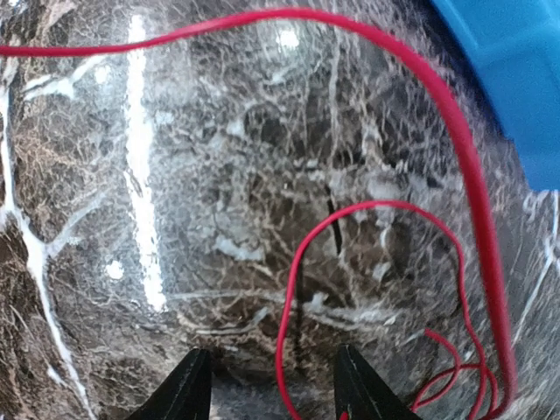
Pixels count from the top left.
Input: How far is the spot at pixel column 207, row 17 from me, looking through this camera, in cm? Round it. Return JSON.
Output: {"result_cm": 9}
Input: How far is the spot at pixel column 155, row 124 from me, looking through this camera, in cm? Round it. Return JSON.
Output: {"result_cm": 9}
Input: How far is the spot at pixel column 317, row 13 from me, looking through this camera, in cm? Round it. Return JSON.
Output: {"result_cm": 9}
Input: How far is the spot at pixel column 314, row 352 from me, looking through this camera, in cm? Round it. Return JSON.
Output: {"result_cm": 9}
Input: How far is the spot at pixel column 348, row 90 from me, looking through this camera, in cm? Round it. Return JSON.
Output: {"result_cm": 9}
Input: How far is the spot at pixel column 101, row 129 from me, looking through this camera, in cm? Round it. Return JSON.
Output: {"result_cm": 9}
